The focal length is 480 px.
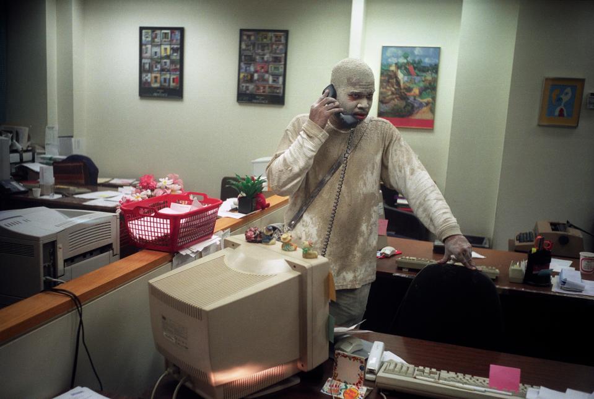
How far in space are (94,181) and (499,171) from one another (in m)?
3.74

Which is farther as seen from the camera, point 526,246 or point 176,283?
point 526,246

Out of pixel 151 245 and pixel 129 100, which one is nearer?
pixel 151 245

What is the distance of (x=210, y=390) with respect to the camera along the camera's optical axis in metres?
1.14

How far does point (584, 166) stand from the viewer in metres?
3.95

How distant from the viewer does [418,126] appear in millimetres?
4566

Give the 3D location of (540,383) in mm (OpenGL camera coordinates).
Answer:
(676, -510, -1341)

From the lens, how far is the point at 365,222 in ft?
5.70

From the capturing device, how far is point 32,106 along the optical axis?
8.15 feet

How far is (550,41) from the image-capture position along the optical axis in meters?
3.86

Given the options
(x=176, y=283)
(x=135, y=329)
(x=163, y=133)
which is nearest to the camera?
(x=176, y=283)

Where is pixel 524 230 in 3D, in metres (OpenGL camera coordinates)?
(1.96, -0.26, -4.16)

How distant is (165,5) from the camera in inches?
202

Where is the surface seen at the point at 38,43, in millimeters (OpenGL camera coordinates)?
(-1279, 772, -2391)

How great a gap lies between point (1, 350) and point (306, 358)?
696 mm

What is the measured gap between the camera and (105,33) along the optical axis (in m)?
5.35

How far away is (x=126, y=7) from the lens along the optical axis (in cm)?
525

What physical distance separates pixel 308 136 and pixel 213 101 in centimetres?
377

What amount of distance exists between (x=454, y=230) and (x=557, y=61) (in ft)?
10.0

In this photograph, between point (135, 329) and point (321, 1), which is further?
point (321, 1)

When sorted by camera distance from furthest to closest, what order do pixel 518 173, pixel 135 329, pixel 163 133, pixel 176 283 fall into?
pixel 163 133
pixel 518 173
pixel 135 329
pixel 176 283

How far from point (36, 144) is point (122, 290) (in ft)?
9.13

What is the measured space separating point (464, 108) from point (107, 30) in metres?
3.88
